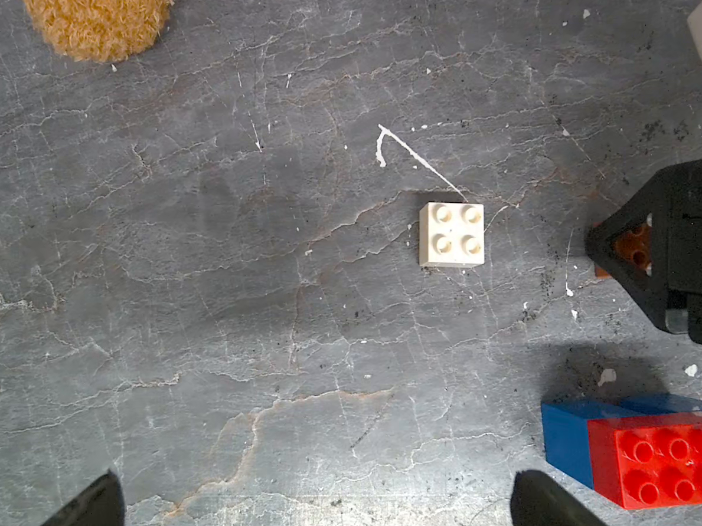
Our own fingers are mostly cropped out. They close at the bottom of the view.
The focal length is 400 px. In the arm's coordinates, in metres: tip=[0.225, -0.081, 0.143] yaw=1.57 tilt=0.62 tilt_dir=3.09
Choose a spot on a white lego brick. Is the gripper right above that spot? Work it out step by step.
White lego brick: pixel (451, 223)
Going straight down, the gripper lands at: (315, 408)
Gap right in the picture ≈ 0.074 m
Gap up in the picture ≈ 0.096 m
Picture right, in the arm's axes = (cos(yaw), sin(yaw)) = (cos(1.57), sin(1.57)) = (0.001, 1.000)
Picture up, in the arm's axes = (-sin(yaw), cos(yaw)) = (-1.000, 0.001)
Move = gap right * picture right + gap up * picture up = 0.074 * (0.001, 1.000) + 0.096 * (-1.000, 0.001) = (-0.096, 0.074) m
New position = tip + move = (0.225, -0.081) + (-0.096, 0.074) = (0.129, -0.007) m
Length of the move = sqrt((-0.096)^2 + 0.074^2) = 0.121 m
Lined up (within 0.02 m)? 0.121 >= 0.02, so no
